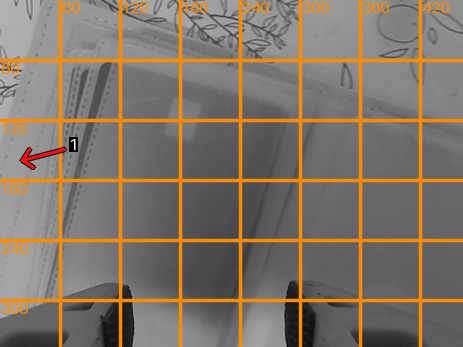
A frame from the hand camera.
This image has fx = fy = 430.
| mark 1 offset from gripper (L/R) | 6.0 centimeters left |
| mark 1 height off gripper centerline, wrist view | 0.8 centimeters up |
